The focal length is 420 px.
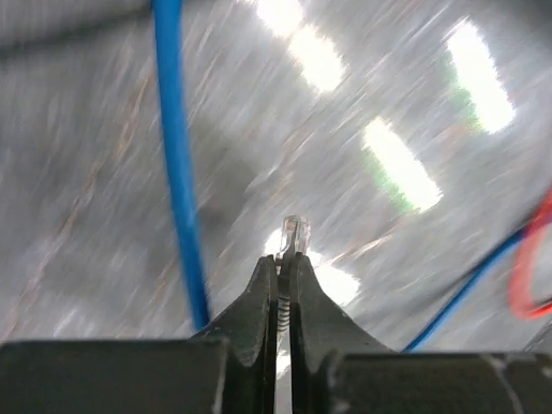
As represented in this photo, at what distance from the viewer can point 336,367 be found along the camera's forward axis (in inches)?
1.33

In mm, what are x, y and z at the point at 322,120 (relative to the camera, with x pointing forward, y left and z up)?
(153, -17, 31)

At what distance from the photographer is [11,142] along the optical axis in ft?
0.37

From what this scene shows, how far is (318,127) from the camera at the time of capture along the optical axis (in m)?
0.15

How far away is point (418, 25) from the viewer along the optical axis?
0.492 feet

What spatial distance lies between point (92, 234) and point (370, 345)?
0.10 metres

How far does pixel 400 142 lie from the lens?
6.92 inches

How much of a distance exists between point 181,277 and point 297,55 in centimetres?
9.1

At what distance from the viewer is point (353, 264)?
204mm

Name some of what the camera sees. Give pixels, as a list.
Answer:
- blue cable [173,115]

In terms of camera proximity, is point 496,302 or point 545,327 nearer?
point 496,302

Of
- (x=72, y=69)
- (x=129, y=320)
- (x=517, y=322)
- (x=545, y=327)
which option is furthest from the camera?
(x=545, y=327)

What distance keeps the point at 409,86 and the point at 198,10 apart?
87 mm

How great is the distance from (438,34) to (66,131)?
13.3 centimetres

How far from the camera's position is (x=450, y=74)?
169 mm

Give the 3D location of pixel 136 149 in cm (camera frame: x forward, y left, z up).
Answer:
(12.9, 4.2, 1.7)

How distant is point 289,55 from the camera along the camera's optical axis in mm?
135

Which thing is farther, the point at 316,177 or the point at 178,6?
the point at 316,177
